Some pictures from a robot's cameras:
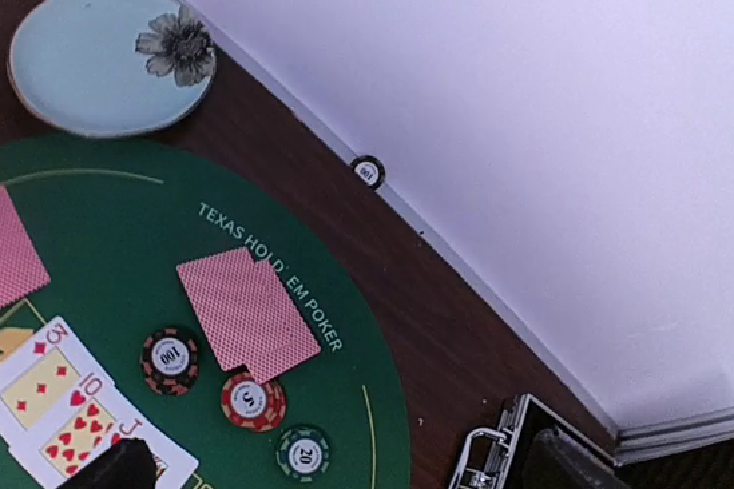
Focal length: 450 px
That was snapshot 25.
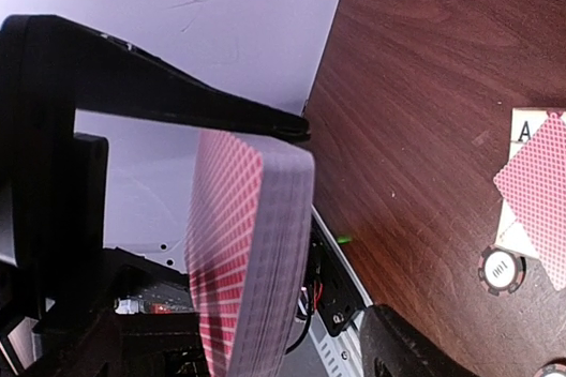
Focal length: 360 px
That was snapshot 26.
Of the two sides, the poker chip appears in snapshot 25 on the left.
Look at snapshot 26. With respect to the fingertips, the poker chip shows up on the right side of the frame.
